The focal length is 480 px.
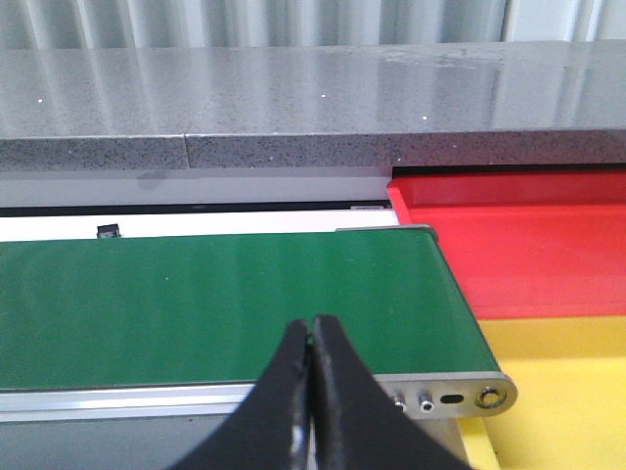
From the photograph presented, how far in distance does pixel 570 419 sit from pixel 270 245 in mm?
223

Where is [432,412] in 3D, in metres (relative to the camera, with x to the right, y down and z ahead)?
(0.062, 0.095, 0.243)

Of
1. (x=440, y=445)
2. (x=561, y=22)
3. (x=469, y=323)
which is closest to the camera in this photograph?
(x=440, y=445)

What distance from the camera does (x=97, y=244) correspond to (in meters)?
0.361

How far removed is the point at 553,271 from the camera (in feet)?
1.433

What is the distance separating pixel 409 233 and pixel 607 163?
306 mm

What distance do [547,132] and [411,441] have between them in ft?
1.645

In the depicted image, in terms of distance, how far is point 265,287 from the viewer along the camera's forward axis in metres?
0.312

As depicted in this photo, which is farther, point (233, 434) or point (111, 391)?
point (111, 391)

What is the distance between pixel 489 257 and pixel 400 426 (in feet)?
1.383

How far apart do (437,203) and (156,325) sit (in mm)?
364

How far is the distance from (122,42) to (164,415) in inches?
34.79

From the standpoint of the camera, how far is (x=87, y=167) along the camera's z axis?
1.714 ft

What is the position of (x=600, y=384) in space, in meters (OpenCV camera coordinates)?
(0.191, 0.106, 0.320)

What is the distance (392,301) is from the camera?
0.975ft

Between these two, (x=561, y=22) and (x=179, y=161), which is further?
(x=561, y=22)

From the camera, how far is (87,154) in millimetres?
514

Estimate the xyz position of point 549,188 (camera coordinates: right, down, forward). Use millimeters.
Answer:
(267, -39, 542)

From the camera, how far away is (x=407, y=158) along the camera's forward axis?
1.686ft

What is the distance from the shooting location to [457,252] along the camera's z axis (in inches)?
18.49

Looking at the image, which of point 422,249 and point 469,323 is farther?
point 422,249

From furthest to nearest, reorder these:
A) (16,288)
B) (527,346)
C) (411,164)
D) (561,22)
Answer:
(561,22)
(411,164)
(527,346)
(16,288)

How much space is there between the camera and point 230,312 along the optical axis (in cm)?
29.2
